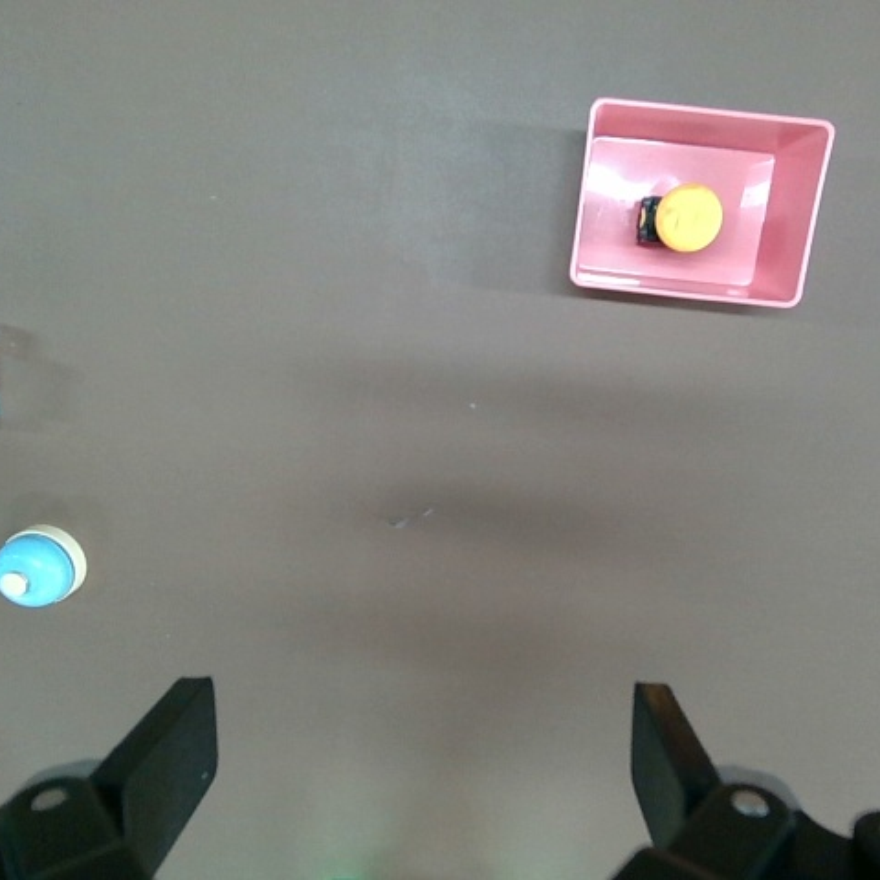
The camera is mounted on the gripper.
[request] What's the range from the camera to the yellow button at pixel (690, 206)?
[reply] about 41.3 centimetres
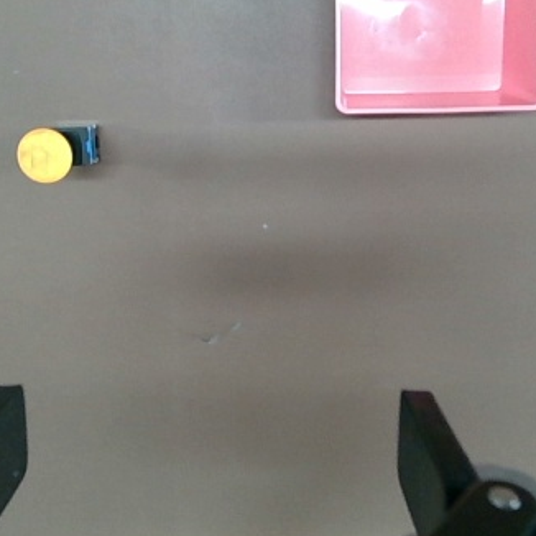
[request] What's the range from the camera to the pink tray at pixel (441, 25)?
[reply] about 49.3 centimetres
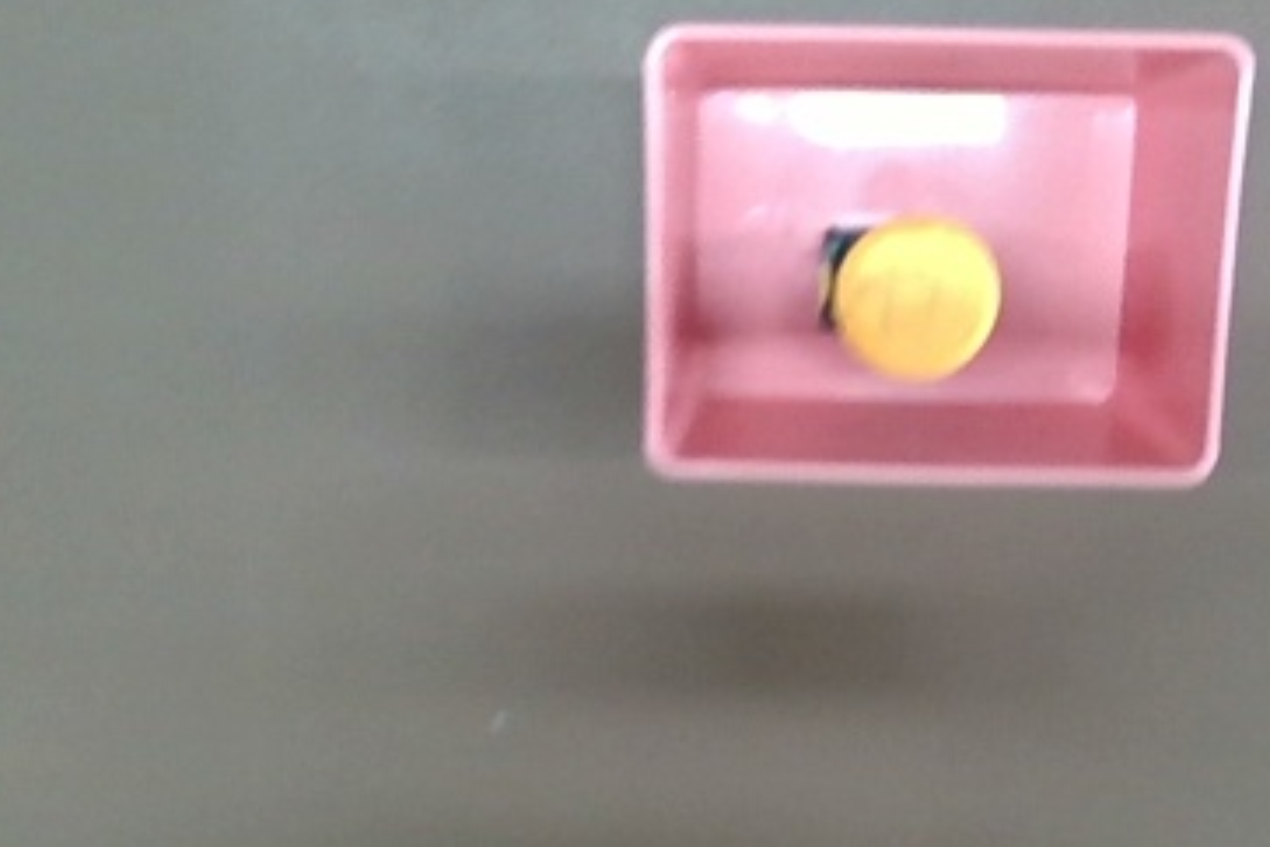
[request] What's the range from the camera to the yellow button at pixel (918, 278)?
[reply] about 31.9 centimetres
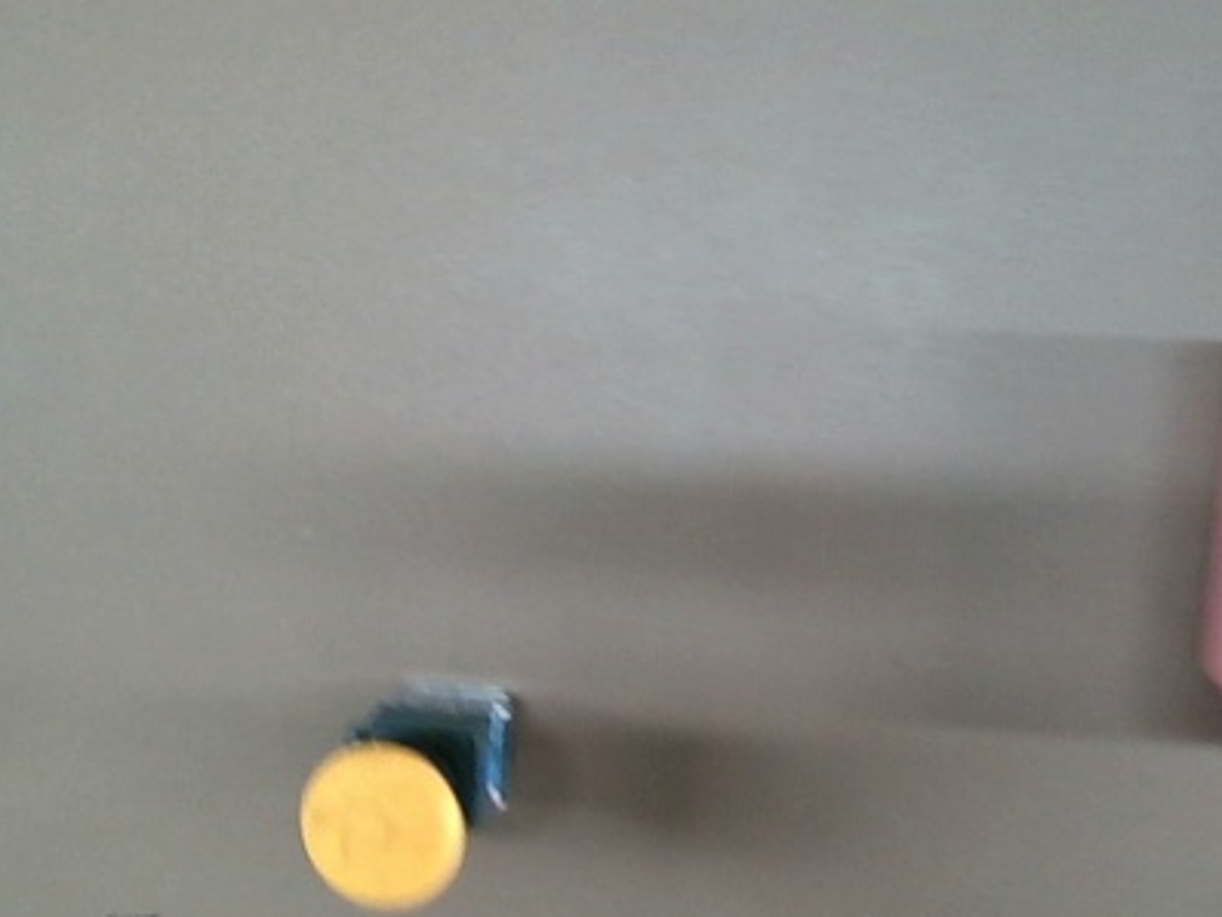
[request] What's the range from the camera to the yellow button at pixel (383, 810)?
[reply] about 27.5 centimetres
